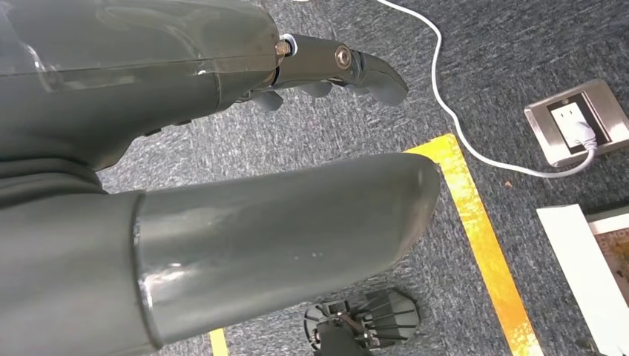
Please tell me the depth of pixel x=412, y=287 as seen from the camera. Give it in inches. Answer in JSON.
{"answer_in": 28.1}
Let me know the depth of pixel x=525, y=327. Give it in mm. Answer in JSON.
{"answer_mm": 609}
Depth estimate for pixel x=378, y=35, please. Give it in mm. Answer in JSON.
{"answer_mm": 857}
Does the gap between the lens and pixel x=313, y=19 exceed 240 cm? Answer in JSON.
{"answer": false}
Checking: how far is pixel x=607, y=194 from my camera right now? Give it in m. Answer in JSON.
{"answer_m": 0.586}
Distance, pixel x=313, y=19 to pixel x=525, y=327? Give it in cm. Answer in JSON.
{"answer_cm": 93.8}
